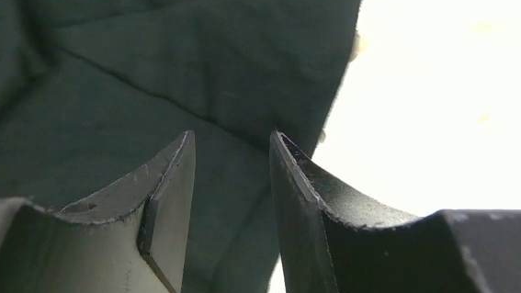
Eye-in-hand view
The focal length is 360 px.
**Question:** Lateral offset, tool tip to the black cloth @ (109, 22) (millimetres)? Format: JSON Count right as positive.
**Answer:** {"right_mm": -63}

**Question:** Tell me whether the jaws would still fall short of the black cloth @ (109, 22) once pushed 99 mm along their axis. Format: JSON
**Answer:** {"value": false}

